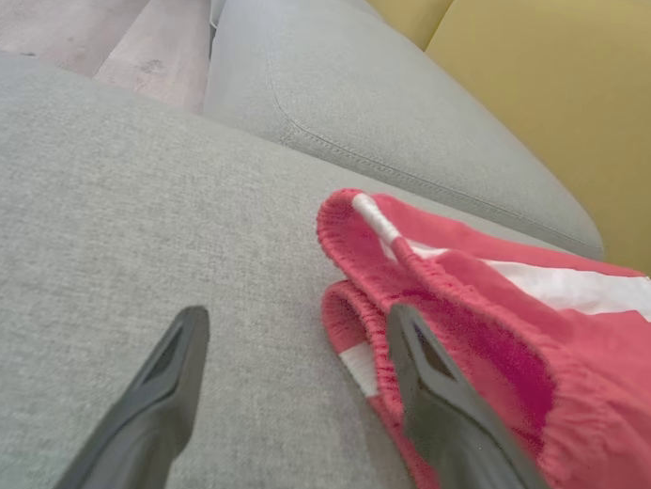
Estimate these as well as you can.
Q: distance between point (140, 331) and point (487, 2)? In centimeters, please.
141.8 centimeters
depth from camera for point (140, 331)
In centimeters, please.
13.3 centimeters
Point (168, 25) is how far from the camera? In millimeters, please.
1689 millimeters
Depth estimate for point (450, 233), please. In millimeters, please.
178 millimeters
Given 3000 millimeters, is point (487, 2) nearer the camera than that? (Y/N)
Y
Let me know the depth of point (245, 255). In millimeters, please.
184 millimeters
